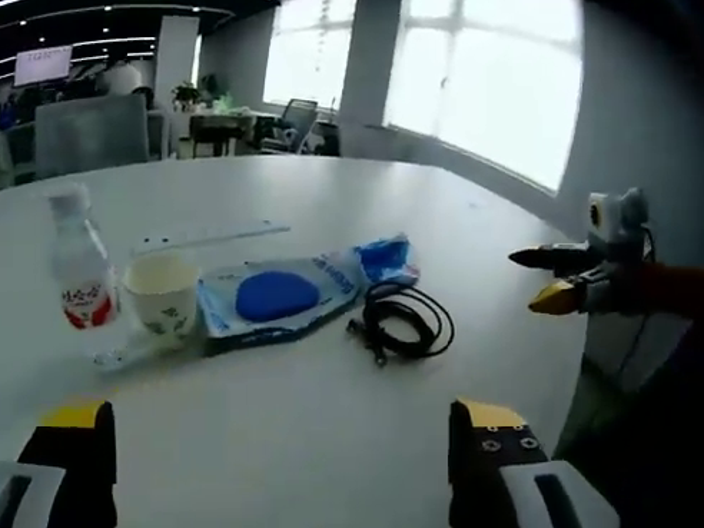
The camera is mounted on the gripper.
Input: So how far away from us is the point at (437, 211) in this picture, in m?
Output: 0.771 m from the camera.
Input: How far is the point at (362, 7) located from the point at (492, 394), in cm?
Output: Estimated: 349.7 cm.
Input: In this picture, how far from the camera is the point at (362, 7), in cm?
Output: I'd estimate 236.1 cm.
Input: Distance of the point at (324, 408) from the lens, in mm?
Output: Maybe 260 mm.
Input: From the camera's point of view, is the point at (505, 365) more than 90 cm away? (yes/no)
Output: no
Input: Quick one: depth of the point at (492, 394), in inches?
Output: 12.1 in or so.
